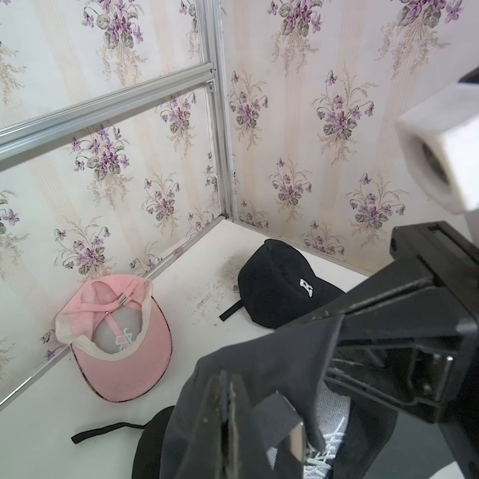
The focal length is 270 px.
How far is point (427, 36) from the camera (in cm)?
43.2
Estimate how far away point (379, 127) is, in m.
0.54
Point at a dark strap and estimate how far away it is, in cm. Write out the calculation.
Location: (81, 436)
Endpoints: (71, 438), (137, 424)
Size in pixels = sqrt((137 - 71)^2 + (438 - 424)^2) = 67 px
Physical size ≈ 10.5 cm
Depth = focal length * physical size / size in pixels = 270 * 10.5 / 67 = 42.3 cm
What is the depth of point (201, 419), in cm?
7.3
